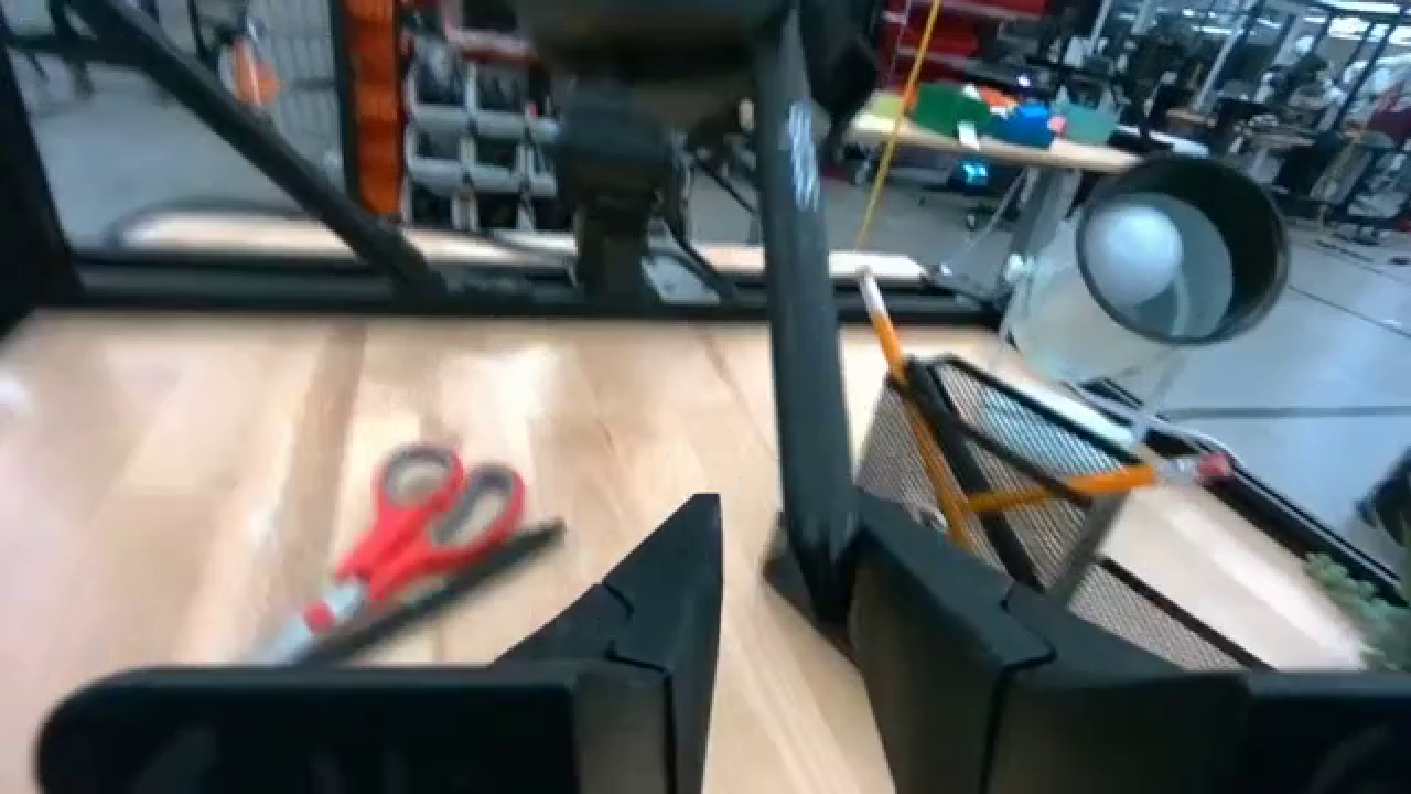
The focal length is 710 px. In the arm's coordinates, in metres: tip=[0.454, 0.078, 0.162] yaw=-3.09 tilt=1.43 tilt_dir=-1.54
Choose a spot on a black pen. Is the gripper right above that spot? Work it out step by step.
Black pen: pixel (799, 309)
Spot straight below the gripper: (778, 522)
Gap right in the picture ~ -0.003 m
Gap up in the picture ~ 0.006 m
Picture right, in the arm's axes = (cos(yaw), sin(yaw)) = (cos(-3.09), sin(-3.09)) = (-0.999, -0.052)
Picture up, in the arm's axes = (-sin(yaw), cos(yaw)) = (0.052, -0.999)
Move = gap right * picture right + gap up * picture up = -0.003 * (-0.999, -0.052) + 0.006 * (0.052, -0.999) = (0.003, -0.006) m
Goal = tip + move = (0.454, 0.078) + (0.003, -0.006) = (0.457, 0.072) m
Length of the move = sqrt(0.003**2 + (-0.006)**2) = 0.007 m
Lined up (within 0.02 m)? 0.007 < 0.02, so yes
